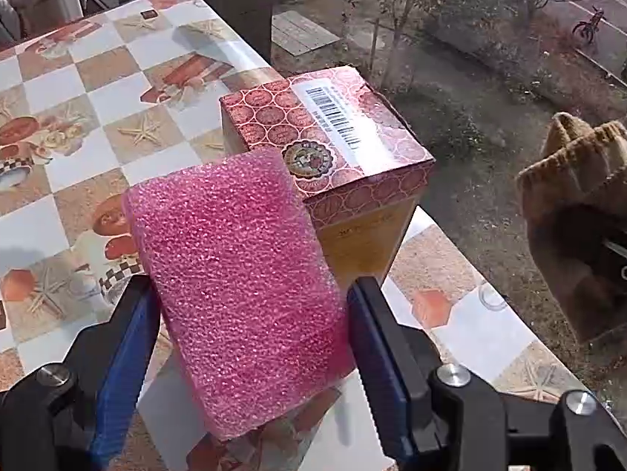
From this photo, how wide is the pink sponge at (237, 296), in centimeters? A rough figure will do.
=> 4
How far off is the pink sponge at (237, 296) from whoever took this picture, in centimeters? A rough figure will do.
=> 11
